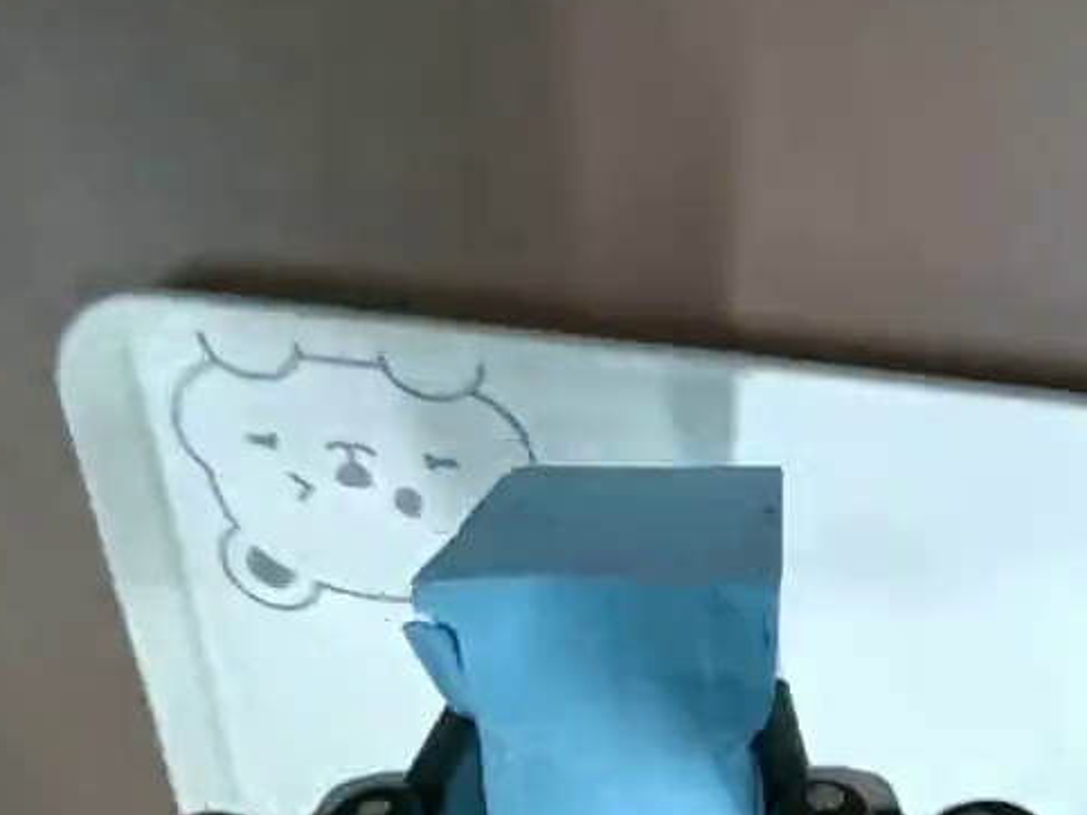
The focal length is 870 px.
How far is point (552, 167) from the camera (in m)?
0.187
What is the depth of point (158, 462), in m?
0.238
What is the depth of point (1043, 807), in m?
0.239
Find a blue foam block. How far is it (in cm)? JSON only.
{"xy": [599, 606], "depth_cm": 12.3}
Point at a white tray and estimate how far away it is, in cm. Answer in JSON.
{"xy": [1040, 586], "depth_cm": 20.8}
